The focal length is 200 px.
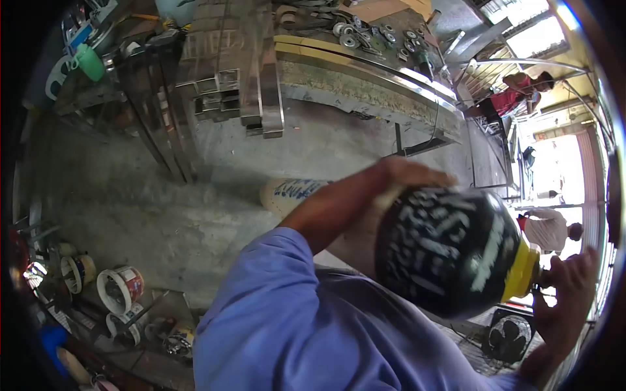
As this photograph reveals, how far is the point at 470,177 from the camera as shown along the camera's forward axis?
200.4cm

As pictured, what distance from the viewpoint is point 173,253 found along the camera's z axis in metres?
1.043

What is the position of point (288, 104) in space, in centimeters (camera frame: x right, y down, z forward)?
(-20.9, -68.1, 133.6)

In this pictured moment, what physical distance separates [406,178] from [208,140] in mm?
1252

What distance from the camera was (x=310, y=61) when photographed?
2.030 ft

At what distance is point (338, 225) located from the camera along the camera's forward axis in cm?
31.1

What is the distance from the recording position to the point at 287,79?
58.8 cm

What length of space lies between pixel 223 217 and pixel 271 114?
965 millimetres

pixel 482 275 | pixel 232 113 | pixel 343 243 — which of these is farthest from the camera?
pixel 232 113

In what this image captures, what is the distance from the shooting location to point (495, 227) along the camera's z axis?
165 millimetres

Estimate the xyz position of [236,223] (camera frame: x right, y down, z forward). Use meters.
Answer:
(-0.519, 0.157, 1.208)

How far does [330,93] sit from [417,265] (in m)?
0.640

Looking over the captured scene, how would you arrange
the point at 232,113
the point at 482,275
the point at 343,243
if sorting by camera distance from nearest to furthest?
1. the point at 482,275
2. the point at 343,243
3. the point at 232,113

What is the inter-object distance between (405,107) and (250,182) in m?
1.007

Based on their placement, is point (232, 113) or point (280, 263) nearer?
point (280, 263)

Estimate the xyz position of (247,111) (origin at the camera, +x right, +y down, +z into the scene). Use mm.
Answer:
(-159, -199, 410)

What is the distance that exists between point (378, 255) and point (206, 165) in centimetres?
121.6

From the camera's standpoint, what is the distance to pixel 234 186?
1225mm

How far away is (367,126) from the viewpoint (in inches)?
61.57

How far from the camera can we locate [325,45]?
1.859 meters

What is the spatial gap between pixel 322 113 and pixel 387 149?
595mm
